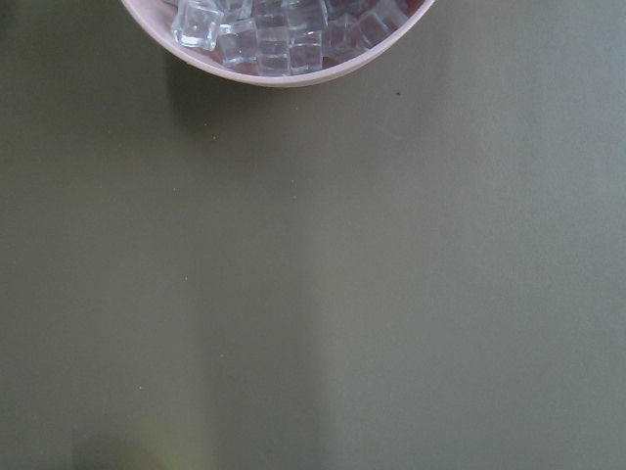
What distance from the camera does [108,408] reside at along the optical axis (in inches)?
14.17

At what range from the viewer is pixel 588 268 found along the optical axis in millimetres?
318

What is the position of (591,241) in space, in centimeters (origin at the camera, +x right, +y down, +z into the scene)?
(19.4, 0.5, 31.7)

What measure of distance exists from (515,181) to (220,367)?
0.846ft

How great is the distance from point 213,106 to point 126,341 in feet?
0.64

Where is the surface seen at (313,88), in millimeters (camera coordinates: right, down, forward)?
(-1, -105, 328)

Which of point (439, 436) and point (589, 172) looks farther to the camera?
point (439, 436)

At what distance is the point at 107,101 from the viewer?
34.3cm

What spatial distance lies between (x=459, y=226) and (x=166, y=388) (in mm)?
255

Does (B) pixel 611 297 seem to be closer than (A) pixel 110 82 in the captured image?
Yes

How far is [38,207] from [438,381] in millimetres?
334

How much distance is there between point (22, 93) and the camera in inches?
13.71

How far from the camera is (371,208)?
33.0 centimetres

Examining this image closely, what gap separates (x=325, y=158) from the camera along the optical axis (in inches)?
13.01

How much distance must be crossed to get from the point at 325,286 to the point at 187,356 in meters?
0.12

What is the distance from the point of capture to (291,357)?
34.3cm

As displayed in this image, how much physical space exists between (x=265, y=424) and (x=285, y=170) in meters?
0.20

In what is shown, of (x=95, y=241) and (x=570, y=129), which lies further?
(x=95, y=241)

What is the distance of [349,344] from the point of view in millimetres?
338

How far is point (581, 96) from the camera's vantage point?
311mm

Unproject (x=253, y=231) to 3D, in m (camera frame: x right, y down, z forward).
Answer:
(-0.045, -0.002, 0.339)
